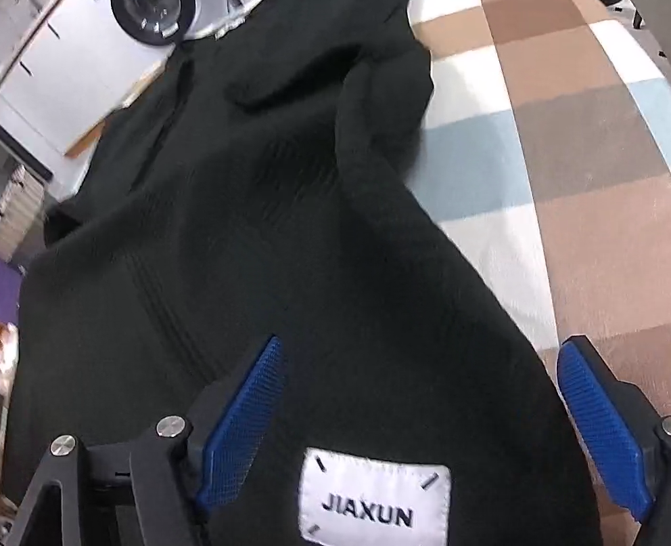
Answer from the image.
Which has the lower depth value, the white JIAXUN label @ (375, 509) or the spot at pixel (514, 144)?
white JIAXUN label @ (375, 509)

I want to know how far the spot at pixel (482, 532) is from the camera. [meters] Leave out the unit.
0.115

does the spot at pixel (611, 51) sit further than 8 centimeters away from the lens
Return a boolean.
True

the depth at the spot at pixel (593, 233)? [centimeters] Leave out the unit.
14.5

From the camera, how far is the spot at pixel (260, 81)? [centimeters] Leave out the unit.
31.0

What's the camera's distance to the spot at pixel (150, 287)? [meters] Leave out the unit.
0.273

